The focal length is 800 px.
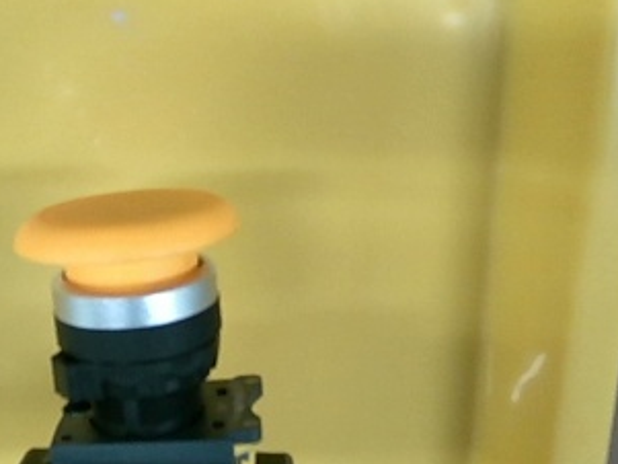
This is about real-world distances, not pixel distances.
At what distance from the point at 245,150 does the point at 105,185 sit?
3.7cm

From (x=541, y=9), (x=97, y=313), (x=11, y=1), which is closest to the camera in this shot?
(x=97, y=313)

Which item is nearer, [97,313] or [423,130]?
[97,313]

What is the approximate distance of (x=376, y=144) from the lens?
212 millimetres

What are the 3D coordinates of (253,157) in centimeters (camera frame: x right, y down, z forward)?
(-1.5, -1.9, 20.6)

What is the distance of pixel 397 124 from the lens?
0.692 ft

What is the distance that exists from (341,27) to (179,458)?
11.4 centimetres

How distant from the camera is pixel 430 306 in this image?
0.230 meters

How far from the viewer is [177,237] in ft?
0.444

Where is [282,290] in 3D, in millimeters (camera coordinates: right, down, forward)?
(-8, 16, 219)

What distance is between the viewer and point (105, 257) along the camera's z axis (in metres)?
0.133

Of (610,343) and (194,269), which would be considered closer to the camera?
(194,269)

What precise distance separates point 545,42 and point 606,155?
33 mm

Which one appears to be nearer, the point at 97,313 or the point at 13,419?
the point at 97,313

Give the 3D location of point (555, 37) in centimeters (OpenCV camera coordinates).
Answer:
(6.0, -4.8, 20.3)

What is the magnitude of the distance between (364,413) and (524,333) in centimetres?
5.0

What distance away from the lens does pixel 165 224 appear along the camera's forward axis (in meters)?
0.135

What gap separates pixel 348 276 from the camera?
221 millimetres

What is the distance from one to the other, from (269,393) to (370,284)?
4.2cm

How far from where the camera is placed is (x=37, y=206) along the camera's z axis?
19.8cm

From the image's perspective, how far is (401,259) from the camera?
22.3 cm

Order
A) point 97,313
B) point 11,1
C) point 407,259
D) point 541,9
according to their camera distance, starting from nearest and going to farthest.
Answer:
point 97,313 → point 11,1 → point 541,9 → point 407,259

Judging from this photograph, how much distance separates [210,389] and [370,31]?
99mm
